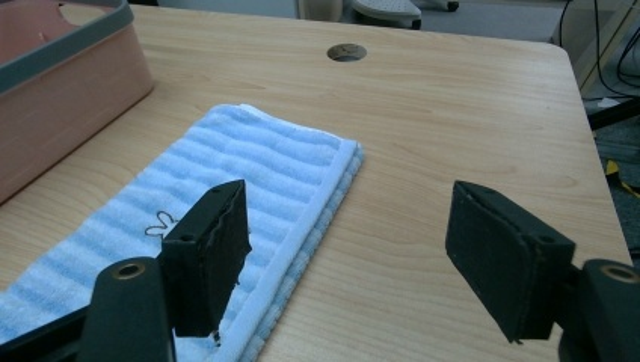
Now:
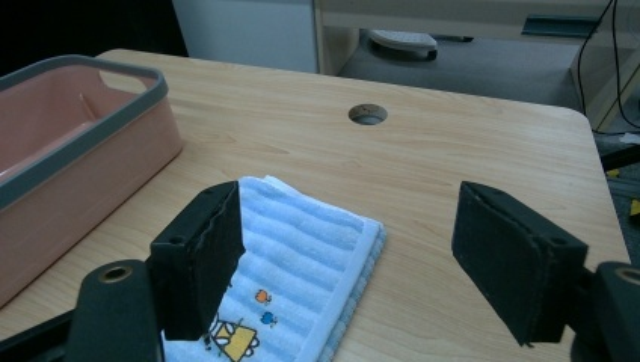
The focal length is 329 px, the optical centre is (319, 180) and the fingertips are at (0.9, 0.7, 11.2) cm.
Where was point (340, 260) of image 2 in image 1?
[316, 175]
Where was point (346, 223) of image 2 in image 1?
[322, 142]
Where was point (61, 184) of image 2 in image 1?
[16, 105]
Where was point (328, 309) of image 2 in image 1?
[303, 218]
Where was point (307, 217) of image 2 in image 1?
[282, 139]
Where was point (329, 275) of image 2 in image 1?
[305, 189]
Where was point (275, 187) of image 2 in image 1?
[249, 112]
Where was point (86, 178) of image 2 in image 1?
[46, 103]
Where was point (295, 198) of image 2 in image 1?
[270, 122]
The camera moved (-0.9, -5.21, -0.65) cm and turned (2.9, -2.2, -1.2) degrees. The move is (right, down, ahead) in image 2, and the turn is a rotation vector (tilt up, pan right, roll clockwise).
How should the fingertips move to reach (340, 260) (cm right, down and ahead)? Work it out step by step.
In image 1: (316, 175)
Lens distortion: small
With the camera's turn undone = (316, 175) rotated by (-2.9, 2.2, 1.2) degrees = (329, 192)
Parallax in y = 192 − 260 = -68 px
Pixels from centre = 192 − 180 = 12 px
Depth = (focal length × move down − pixels from centre × move ahead) ÷ parallax = (329 × (-5.21) − 12 × (-0.65)) ÷ (-68) = (-1714.09 − (-7.8)) ÷ (-68) = -1706.29 ÷ (-68) = 25.1 cm
Right of the camera = (x − centre x) × depth ÷ focal length = (340 − 319) × 25.1 ÷ 329 = 1.6 cm
Down from the camera = (y − centre y) × depth ÷ focal length = (260 − 180) × 25.1 ÷ 329 = 6.1 cm
Offset = (right, down, depth) − fingertips = (1.6, 6.1, 25.1) − (0.9, 0.7, 11.2) = (0.7, 5.4, 13.9) cm
Would the fingertips close on that exact spot? no
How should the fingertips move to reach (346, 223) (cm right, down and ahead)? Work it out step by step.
In image 1: (322, 142)
Lens distortion: small
With the camera's turn undone = (322, 142) rotated by (-2.9, 2.2, 1.2) degrees = (335, 159)
Parallax in y = 159 − 223 = -64 px
Pixels from centre = 159 − 180 = -21 px
Depth = (focal length × move down − pixels from centre × move ahead) ÷ parallax = (329 × (-5.21) − (-21) × (-0.65)) ÷ (-64) = (-1714.09 − 13.65) ÷ (-64) = -1727.74 ÷ (-64) = 27.0 cm
Right of the camera = (x − centre x) × depth ÷ focal length = (346 − 319) × 27.0 ÷ 329 = 2.2 cm
Down from the camera = (y − centre y) × depth ÷ focal length = (223 − 180) × 27.0 ÷ 329 = 3.5 cm
Offset = (right, down, depth) − fingertips = (2.2, 3.5, 27.0) − (0.9, 0.7, 11.2) = (1.3, 2.8, 15.8) cm
Would the fingertips close on that exact spot? no
